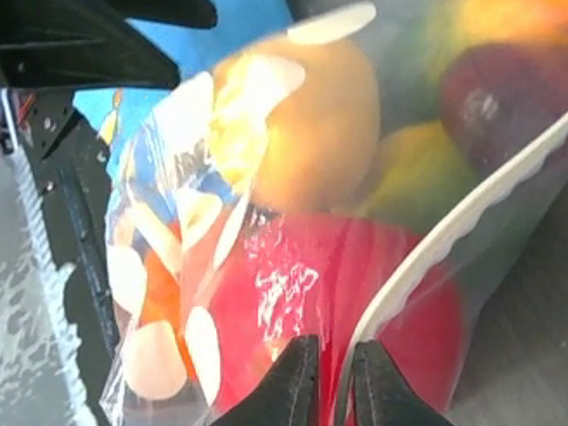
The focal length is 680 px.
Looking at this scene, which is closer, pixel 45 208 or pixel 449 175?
pixel 449 175

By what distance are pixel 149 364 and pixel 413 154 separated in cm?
11.3

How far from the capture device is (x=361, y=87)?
0.219 meters

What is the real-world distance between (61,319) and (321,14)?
1.045ft

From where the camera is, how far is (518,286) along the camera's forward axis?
283 millimetres

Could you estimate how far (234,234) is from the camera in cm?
20.4

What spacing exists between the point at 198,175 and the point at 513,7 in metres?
0.122

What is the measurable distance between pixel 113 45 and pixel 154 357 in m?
0.150

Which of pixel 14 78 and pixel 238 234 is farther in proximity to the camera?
pixel 14 78

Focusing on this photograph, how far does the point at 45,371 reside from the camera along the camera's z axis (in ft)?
1.829

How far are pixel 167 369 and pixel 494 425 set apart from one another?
143 mm

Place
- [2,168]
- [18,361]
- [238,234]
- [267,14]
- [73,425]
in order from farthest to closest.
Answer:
[2,168]
[18,361]
[73,425]
[267,14]
[238,234]

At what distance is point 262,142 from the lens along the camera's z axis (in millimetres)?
213

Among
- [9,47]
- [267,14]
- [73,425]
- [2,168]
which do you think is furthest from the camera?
[2,168]

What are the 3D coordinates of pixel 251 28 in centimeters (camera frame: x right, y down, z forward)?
(-1.7, -10.3, 39.6)

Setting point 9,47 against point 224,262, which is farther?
point 9,47

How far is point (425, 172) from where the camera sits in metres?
0.206

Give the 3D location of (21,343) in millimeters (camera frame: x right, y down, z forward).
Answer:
(-224, 113, 594)

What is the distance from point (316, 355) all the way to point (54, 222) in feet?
1.620

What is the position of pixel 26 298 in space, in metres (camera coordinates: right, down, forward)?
(-0.220, 0.075, 0.600)

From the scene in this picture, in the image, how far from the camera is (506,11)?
0.771 feet

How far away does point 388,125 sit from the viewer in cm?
21.3

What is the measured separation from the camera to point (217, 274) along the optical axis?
20.4 centimetres
